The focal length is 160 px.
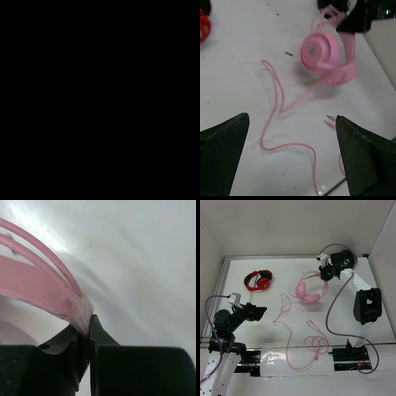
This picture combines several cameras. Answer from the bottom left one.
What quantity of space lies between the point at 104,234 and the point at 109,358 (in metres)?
0.238

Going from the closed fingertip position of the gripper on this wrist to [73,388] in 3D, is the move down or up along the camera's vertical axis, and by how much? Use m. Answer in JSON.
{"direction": "down", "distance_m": 0.028}

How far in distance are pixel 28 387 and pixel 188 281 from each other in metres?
0.281

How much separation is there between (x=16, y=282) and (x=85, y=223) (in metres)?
0.174

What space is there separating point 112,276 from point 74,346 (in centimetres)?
18.7

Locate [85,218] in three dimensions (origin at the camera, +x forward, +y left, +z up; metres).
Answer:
(0.239, 0.019, 0.119)

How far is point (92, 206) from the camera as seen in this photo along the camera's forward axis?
0.237 meters

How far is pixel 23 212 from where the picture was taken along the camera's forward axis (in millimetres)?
234

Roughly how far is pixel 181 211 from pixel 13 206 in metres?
0.255

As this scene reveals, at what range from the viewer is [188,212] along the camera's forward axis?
0.245 metres

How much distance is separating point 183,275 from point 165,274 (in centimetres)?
2.9

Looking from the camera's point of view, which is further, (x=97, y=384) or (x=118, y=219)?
(x=118, y=219)

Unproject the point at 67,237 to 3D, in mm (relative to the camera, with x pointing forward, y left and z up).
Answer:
(242, 47, 92)

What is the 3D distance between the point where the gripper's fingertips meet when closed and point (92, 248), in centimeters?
13.5

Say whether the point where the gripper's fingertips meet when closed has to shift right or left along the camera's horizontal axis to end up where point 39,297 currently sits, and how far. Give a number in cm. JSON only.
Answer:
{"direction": "left", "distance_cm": 2.8}

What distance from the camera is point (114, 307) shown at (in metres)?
0.260

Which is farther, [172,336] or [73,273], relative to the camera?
[172,336]

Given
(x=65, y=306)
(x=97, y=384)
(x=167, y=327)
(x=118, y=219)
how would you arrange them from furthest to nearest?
(x=167, y=327)
(x=118, y=219)
(x=65, y=306)
(x=97, y=384)

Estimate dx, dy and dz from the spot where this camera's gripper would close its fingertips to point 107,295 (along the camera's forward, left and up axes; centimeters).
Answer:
(10.8, -2.6, 2.2)

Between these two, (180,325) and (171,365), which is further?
(180,325)

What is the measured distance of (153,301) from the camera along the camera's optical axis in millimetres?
262

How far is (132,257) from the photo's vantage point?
251mm

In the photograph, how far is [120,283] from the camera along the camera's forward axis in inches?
10.04

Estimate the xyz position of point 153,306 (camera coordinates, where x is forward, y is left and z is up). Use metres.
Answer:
(0.263, -0.090, -0.014)

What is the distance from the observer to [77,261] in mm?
248

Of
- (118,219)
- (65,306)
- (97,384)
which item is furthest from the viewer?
(118,219)

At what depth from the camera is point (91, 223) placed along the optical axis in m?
0.241
